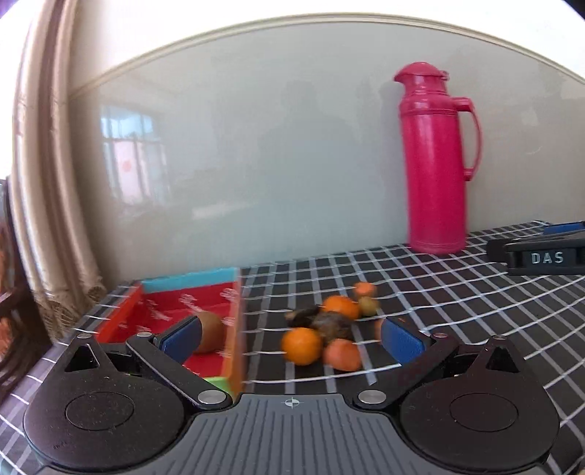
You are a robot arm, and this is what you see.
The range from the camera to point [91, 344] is 2.9 inches.
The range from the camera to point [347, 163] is 21.7 inches.
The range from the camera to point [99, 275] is 22.9 inches.
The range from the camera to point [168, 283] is 15.6 inches.
